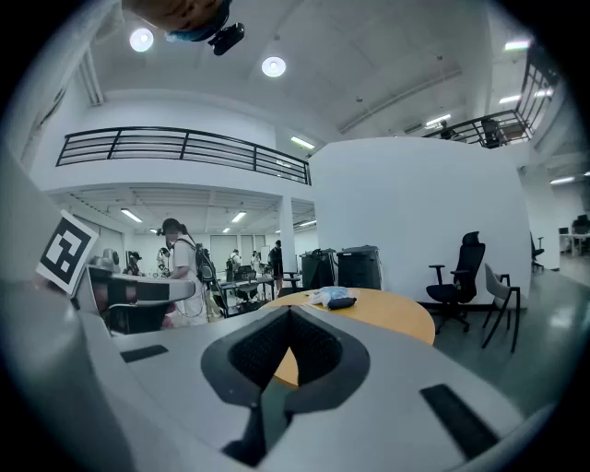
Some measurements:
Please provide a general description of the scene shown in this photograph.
The photograph shows a spacious indoor work area with white walls, a railed upper level and bright ceiling lights, seen through a wide-angle lens. The gripper's jaws are in the foreground, with a round wooden-coloured table beyond them. Several people and various pieces of furniture and equipment are visible in the background.
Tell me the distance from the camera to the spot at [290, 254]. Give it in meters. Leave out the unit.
2.95
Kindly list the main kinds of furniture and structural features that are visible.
Tables, chairs, railings, ceiling lights and white walls.
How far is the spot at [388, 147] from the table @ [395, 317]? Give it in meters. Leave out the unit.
2.70
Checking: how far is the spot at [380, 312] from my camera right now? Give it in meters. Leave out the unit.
0.63
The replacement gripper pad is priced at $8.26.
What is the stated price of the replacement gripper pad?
The stated price of the replacement gripper pad is $8.26.
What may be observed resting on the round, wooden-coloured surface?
A pale, bluish item and a dark item.
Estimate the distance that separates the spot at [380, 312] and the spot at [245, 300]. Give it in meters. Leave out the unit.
2.73
